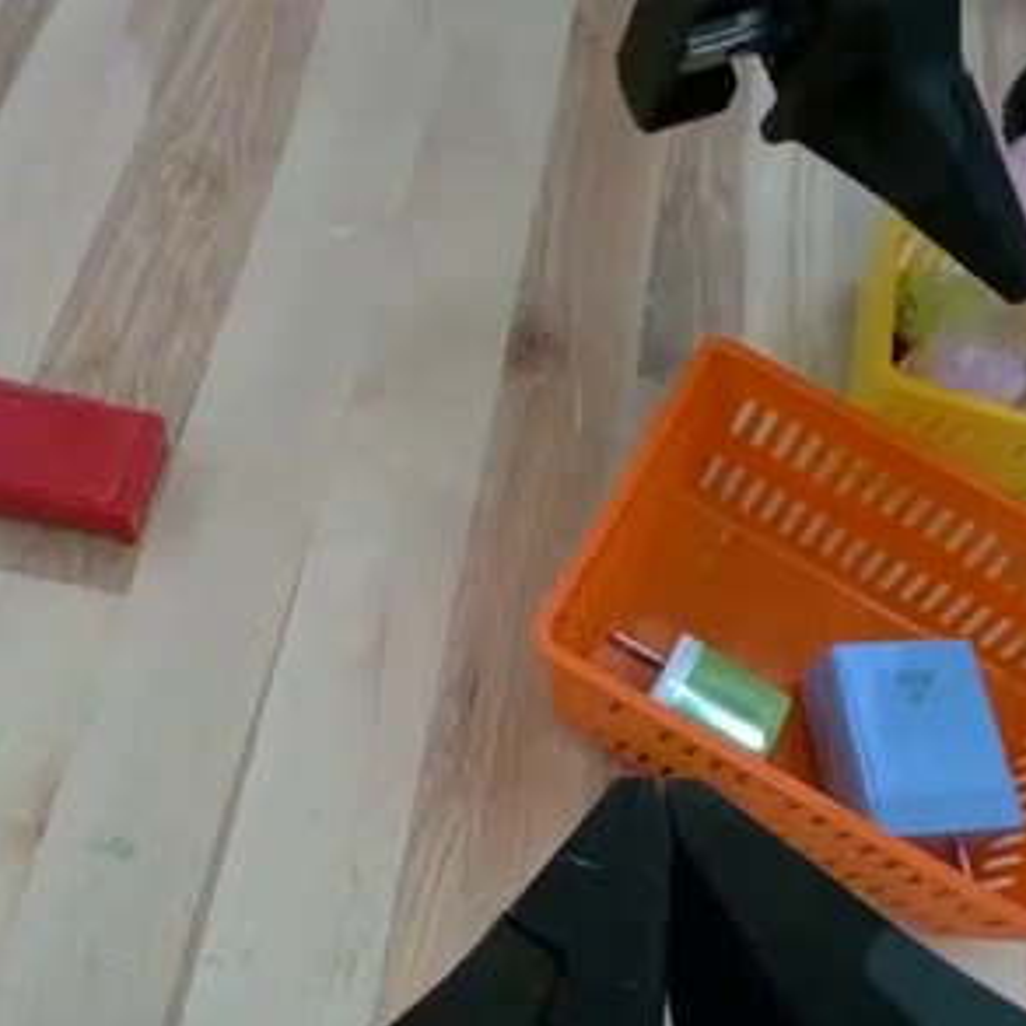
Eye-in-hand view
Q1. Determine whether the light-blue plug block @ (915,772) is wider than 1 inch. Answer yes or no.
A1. Yes

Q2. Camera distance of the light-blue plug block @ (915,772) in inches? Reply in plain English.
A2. Along the camera's viewing axis, the light-blue plug block @ (915,772) is 11.8 inches out.

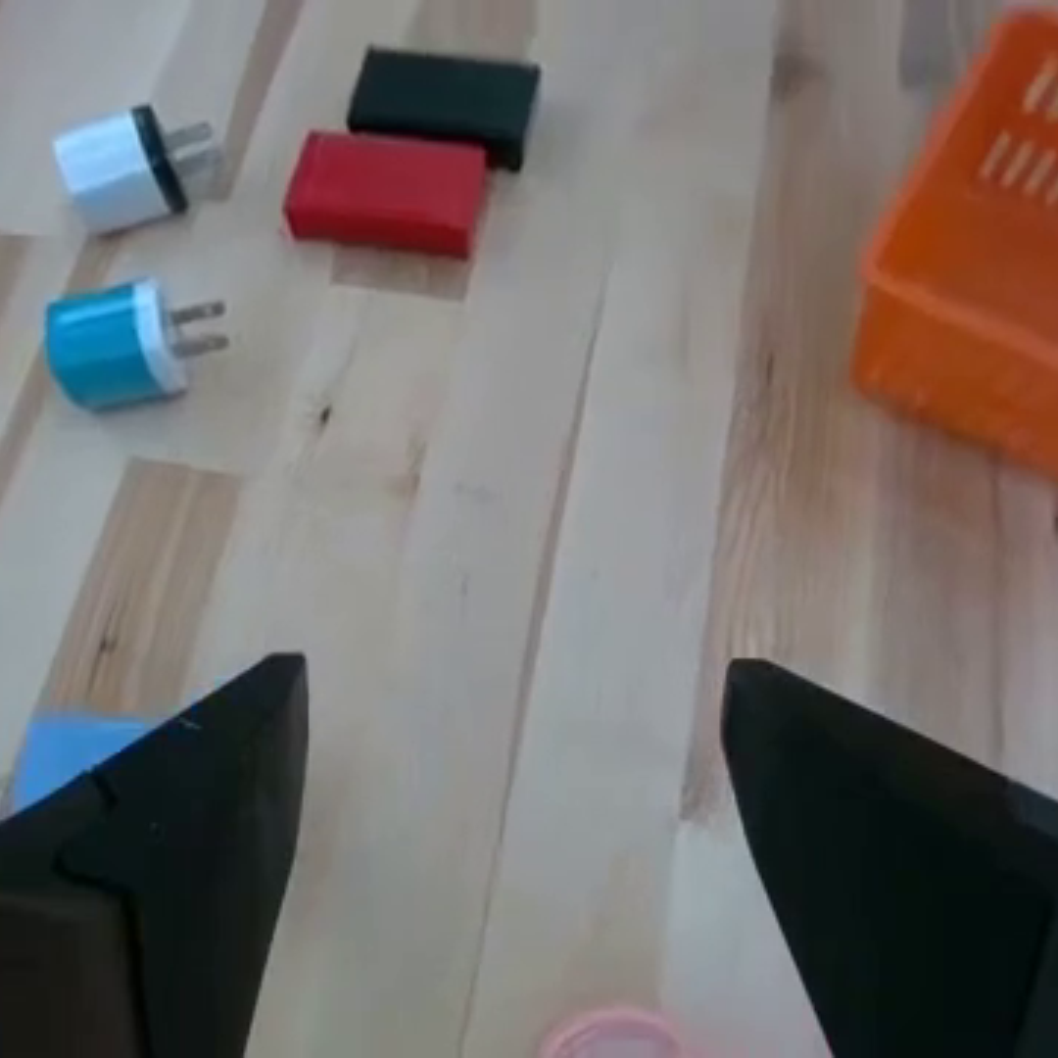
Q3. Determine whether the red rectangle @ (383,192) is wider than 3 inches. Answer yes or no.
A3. No

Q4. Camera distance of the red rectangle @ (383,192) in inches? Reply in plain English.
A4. Along the camera's viewing axis, the red rectangle @ (383,192) is 12.1 inches out.

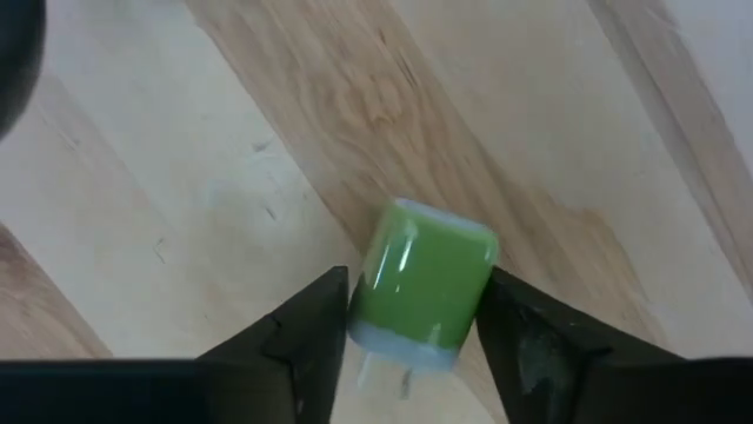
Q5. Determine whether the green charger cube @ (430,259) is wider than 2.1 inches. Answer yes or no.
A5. No

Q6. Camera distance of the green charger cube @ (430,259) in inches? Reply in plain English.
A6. Along the camera's viewing axis, the green charger cube @ (430,259) is 3.5 inches out.

